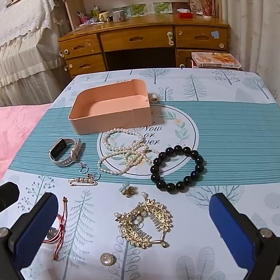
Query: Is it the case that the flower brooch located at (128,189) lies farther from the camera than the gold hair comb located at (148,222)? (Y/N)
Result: Y
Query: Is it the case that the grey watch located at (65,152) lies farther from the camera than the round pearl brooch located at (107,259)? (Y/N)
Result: Y
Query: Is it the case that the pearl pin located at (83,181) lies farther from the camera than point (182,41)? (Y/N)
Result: N
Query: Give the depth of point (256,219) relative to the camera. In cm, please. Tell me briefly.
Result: The distance between the lens and point (256,219) is 20.1cm.
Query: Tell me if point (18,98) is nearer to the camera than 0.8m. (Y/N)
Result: N
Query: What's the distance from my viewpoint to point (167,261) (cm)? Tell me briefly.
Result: The distance from the camera to point (167,261) is 18.9cm.
